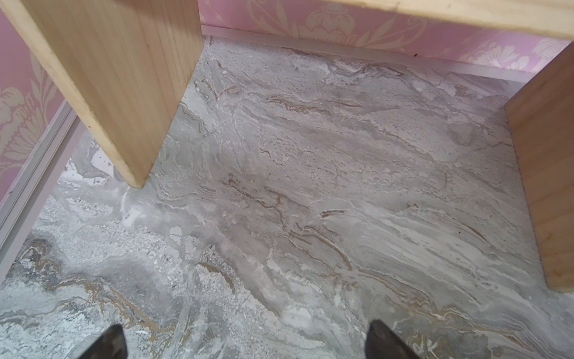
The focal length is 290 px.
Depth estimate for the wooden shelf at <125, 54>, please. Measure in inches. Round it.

8 inches

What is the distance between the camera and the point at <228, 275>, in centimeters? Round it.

24 centimeters

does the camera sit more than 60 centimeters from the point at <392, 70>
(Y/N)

N

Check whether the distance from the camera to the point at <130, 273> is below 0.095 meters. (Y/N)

N

